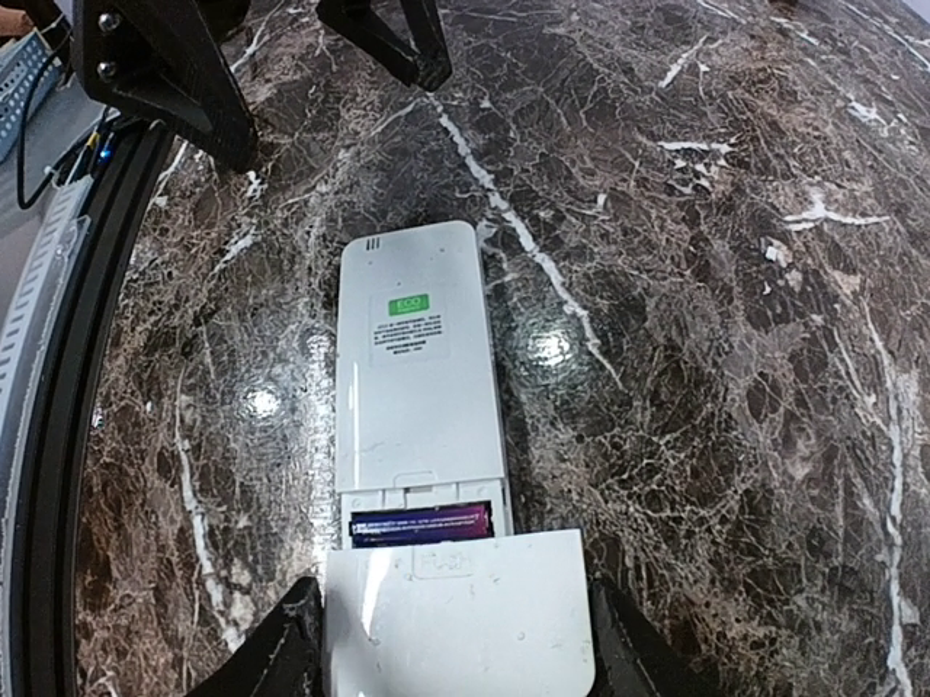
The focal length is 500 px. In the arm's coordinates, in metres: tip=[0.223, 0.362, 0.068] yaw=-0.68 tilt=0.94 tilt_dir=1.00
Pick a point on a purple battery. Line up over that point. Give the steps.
Purple battery: at (462, 522)
Spot straight below the gripper: (453, 602)
Error right in the picture ~ -0.003 m
Error up in the picture ~ 0.023 m
Picture right, in the arm's axes = (cos(yaw), sin(yaw)) = (cos(-0.68), sin(-0.68)) = (0.778, -0.629)
Picture up, in the arm's axes = (-sin(yaw), cos(yaw)) = (0.629, 0.778)
Move = error right * picture right + error up * picture up = -0.003 * (0.778, -0.629) + 0.023 * (0.629, 0.778) = (0.012, 0.020) m
Target = tip + move = (0.223, 0.362) + (0.012, 0.020) = (0.235, 0.382) m
Distance to move = sqrt(0.012**2 + 0.020**2) = 0.023 m
Already lined up (within 0.02 m)? 0.023 >= 0.02, so no
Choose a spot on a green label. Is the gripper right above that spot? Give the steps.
Green label: at (414, 304)
Spot straight below the gripper: (453, 602)
Error right in the picture ~ -0.019 m
Error up in the picture ~ 0.099 m
Picture right, in the arm's axes = (cos(yaw), sin(yaw)) = (cos(-0.68), sin(-0.68)) = (0.778, -0.629)
Picture up, in the arm's axes = (-sin(yaw), cos(yaw)) = (0.629, 0.778)
Move = error right * picture right + error up * picture up = -0.019 * (0.778, -0.629) + 0.099 * (0.629, 0.778) = (0.047, 0.089) m
Target = tip + move = (0.223, 0.362) + (0.047, 0.089) = (0.270, 0.451) m
Distance to move = sqrt(0.047**2 + 0.089**2) = 0.101 m
Lined up (within 0.02 m)? 0.101 >= 0.02, so no
